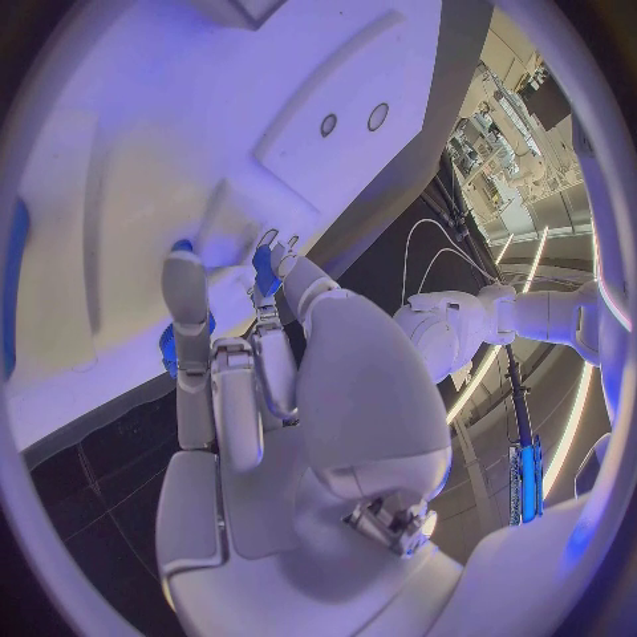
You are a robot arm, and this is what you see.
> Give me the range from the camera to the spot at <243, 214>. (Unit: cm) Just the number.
10.5
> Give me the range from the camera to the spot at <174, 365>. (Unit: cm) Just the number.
16.6
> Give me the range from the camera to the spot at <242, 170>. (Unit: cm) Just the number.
8.3
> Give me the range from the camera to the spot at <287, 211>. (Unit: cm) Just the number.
13.7
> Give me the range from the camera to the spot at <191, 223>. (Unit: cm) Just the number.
8.4
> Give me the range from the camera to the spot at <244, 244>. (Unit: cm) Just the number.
12.8
